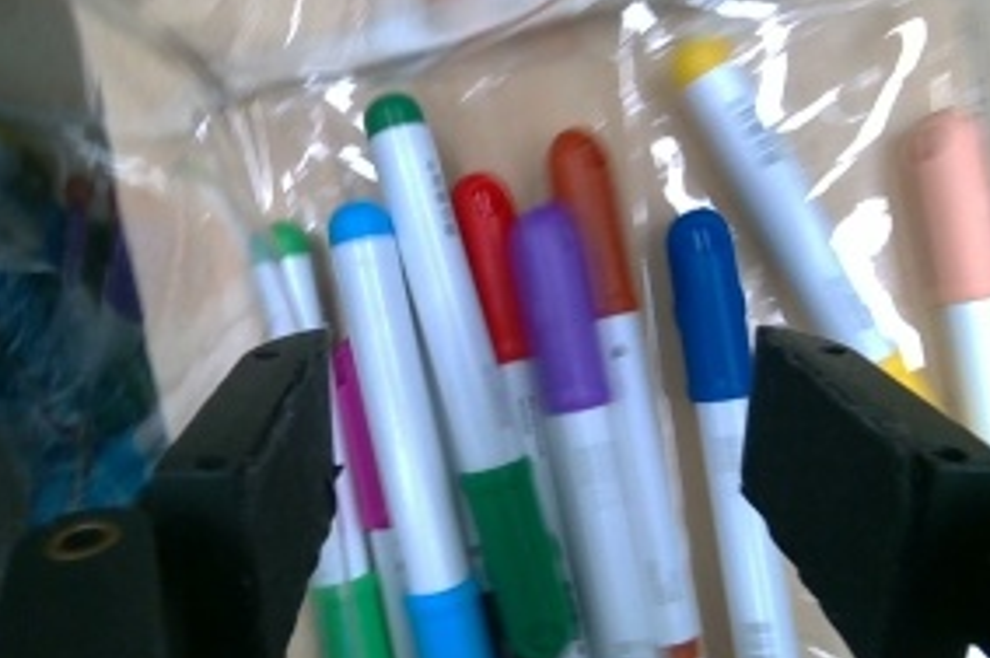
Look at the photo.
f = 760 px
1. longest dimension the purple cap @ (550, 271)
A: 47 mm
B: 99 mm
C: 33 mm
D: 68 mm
A
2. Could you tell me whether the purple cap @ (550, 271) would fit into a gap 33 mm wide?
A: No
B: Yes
B
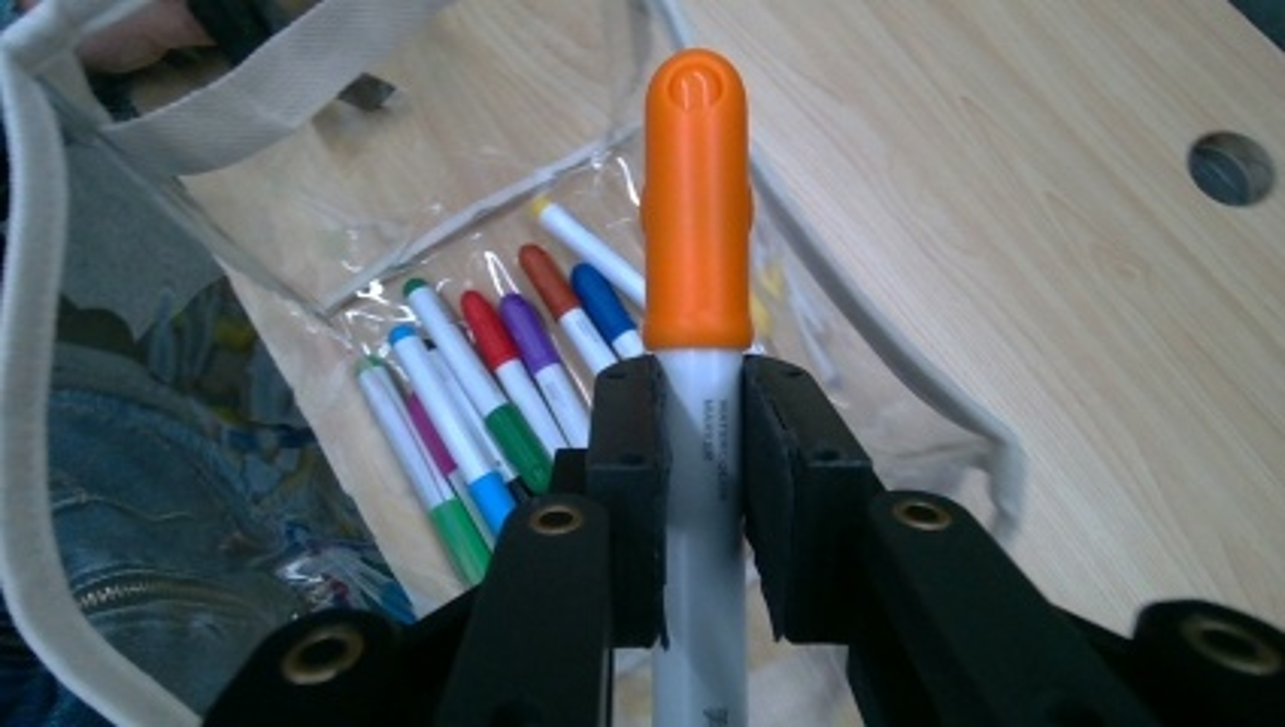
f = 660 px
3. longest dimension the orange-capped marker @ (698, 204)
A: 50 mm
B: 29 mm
A
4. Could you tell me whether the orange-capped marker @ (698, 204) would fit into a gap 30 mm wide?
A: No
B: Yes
B
